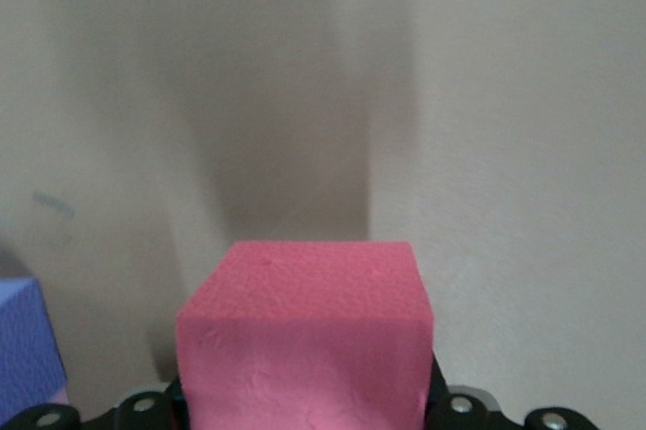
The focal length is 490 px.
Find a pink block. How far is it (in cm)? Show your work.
Position in the image: (305, 340)
Endpoints: (179, 365), (430, 365)
Size in the image = 430 − 179 = 251 px
Physical size ≈ 5.8 cm
Depth = focal length × physical size / size in the image = 490 × 5.8 / 251 = 11.3 cm
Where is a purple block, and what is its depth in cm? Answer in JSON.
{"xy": [0, 368], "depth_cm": 20.9}
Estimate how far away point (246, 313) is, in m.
0.11
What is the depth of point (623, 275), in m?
0.22
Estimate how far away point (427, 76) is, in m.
0.20
